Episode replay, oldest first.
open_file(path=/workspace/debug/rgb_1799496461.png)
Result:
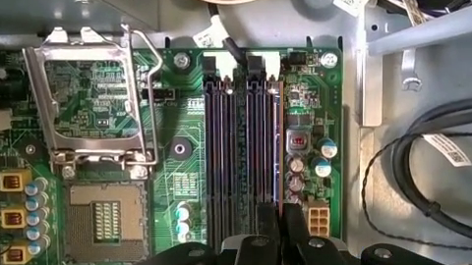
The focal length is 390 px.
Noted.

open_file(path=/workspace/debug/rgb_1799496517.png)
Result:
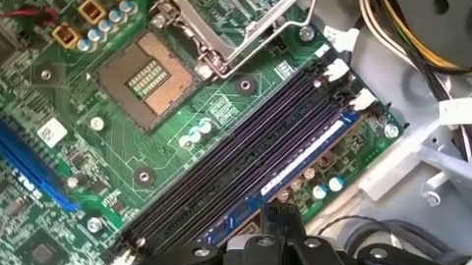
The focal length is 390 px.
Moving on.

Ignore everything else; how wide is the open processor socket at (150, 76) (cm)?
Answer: 3.9 cm
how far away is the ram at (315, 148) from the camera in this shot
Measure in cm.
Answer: 18.7 cm
